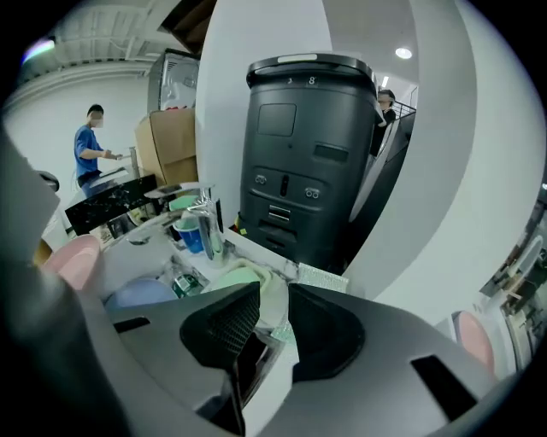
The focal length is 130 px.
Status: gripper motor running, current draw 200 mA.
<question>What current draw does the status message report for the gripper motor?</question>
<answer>200 mA</answer>
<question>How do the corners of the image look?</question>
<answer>Dark, with black vignetting</answer>
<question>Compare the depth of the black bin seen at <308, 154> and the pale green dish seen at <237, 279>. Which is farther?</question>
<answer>the black bin</answer>
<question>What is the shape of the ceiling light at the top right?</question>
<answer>Round</answer>
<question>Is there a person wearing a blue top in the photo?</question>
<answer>Yes</answer>
